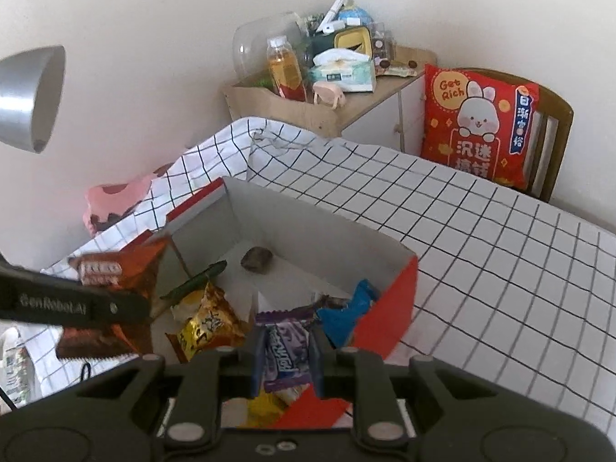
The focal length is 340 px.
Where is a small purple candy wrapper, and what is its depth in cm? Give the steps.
Position in the image: (285, 342)
Edges: (285, 320), (287, 388)
Span in pixels = √((287 − 285)² + (388 − 320)²) = 68 px
Real span ≈ 2.7 cm
Distance = focal length × real span ÷ span in pixels = 340 × 2.7 ÷ 68 = 13.5 cm
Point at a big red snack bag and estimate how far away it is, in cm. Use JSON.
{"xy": [477, 120], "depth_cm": 80.9}
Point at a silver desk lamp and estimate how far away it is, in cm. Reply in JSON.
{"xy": [30, 90], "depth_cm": 24.7}
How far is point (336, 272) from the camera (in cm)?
38.2
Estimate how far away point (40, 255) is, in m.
0.607
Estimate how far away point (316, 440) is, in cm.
5.6
